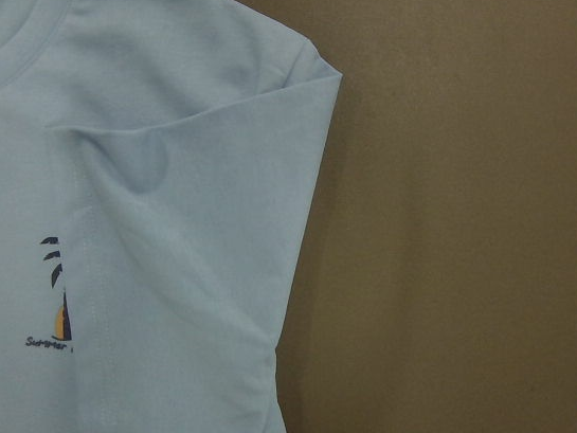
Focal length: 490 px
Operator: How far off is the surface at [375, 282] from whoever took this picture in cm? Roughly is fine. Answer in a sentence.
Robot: The distance between the camera and the surface at [375, 282] comes out to 28 cm.
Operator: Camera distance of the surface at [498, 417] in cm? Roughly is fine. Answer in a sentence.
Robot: Measured from the camera, the surface at [498, 417] is 27 cm away.
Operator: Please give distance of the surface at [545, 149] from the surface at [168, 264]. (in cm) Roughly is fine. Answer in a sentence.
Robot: The surface at [545, 149] and the surface at [168, 264] are 22 cm apart.
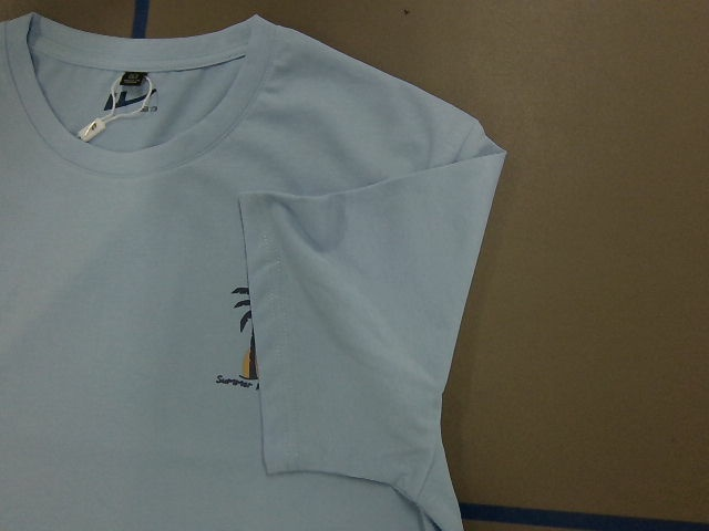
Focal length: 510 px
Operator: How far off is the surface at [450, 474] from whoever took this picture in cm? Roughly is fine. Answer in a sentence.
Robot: The distance between the camera and the surface at [450, 474] comes out to 32 cm.
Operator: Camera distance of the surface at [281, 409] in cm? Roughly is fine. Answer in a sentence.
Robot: Measured from the camera, the surface at [281, 409] is 32 cm away.
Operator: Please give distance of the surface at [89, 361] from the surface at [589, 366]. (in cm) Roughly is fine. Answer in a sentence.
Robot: The surface at [89, 361] and the surface at [589, 366] are 32 cm apart.
